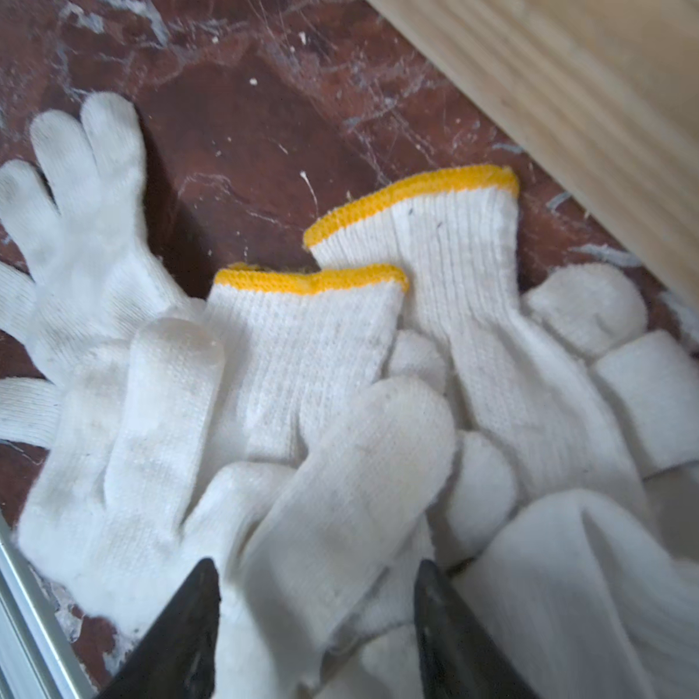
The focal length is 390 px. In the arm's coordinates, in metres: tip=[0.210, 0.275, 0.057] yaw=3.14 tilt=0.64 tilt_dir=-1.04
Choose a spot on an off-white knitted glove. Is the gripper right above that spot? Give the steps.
Off-white knitted glove: at (610, 620)
Going straight down, the gripper lands at: (364, 513)
Gap right in the image ≈ 0.060 m
Gap up in the image ≈ 0.001 m
Image right, in the arm's axes = (cos(yaw), sin(yaw)) = (cos(3.14), sin(3.14)) = (-1.000, 0.002)
Image up, in the arm's axes = (-sin(yaw), cos(yaw)) = (-0.002, -1.000)
Move = gap right × image right + gap up × image up = 0.060 × (-1.000, 0.002) + 0.001 × (-0.002, -1.000) = (-0.060, -0.001) m
Target = tip + move = (0.210, 0.275) + (-0.060, -0.001) = (0.150, 0.274) m
Distance to move = √((-0.060)² + (-0.001)²) = 0.060 m
Lined up (within 0.02 m)? 0.060 ≥ 0.02, so no
